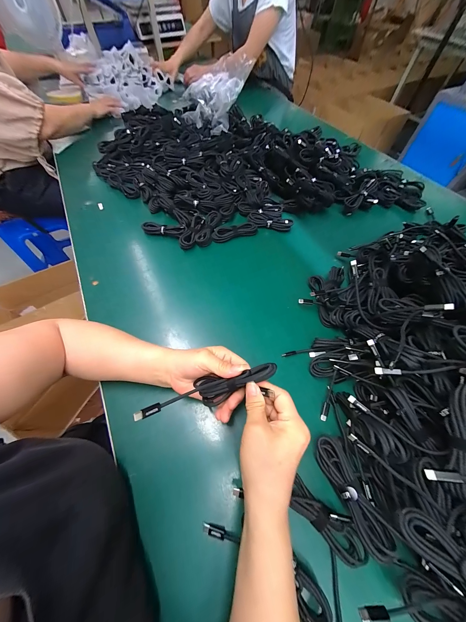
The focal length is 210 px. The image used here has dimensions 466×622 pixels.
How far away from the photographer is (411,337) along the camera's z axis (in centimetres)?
30.2

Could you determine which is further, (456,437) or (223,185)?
(223,185)

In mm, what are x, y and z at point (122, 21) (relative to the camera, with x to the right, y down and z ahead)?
(-631, -1646, 1185)

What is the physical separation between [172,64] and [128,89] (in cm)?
28.2

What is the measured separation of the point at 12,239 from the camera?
34.48 inches

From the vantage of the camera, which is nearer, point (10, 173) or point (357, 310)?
point (357, 310)

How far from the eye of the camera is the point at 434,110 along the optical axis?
151.6cm

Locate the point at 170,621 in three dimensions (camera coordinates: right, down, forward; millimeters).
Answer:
(-66, 327, 219)

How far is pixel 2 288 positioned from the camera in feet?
2.812

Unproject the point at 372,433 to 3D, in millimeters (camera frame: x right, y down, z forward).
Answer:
(154, 136, 230)

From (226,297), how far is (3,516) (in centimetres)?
60.0

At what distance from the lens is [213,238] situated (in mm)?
497

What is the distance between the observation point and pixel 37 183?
74.5 centimetres

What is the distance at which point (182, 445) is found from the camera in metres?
0.310

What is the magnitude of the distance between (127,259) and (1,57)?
38.97 inches

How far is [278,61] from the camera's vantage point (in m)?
1.023

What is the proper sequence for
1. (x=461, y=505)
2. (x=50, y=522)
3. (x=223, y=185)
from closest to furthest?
1. (x=50, y=522)
2. (x=461, y=505)
3. (x=223, y=185)

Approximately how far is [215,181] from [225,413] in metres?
0.559

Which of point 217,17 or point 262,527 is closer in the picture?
point 262,527

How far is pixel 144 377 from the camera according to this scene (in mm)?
299

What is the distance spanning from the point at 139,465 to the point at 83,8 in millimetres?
2056

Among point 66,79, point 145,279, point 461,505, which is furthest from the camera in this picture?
point 66,79

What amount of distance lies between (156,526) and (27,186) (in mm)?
1065
